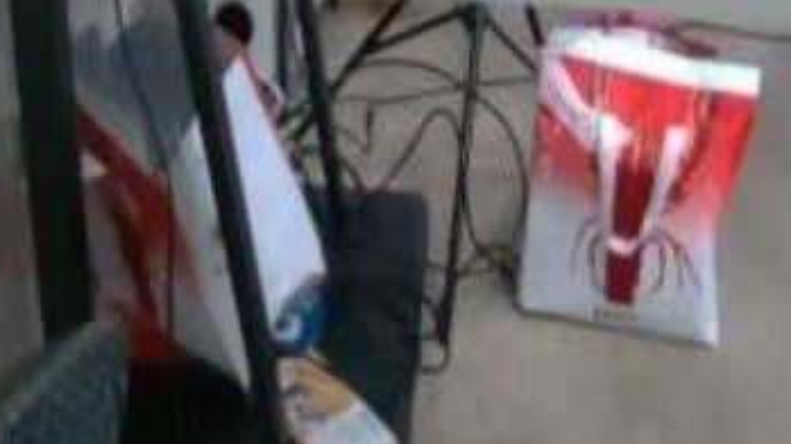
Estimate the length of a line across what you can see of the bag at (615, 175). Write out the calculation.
Real size ~ 27.6 cm
Opposite edges: (534, 161), (730, 195)
Apparent size = sqrt((730 - 534)**2 + (195 - 161)**2) = 199 px
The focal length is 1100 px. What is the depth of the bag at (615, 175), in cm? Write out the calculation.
Distance = focal length * real size / apparent size = 1100 * 27.6 / 199 = 152.6 cm
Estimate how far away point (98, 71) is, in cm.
113.8
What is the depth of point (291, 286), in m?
1.224
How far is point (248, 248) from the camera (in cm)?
107.2
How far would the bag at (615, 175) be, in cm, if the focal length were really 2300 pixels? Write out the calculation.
Distance = focal length * real size / apparent size = 2300 * 27.6 / 199 = 319.0 cm
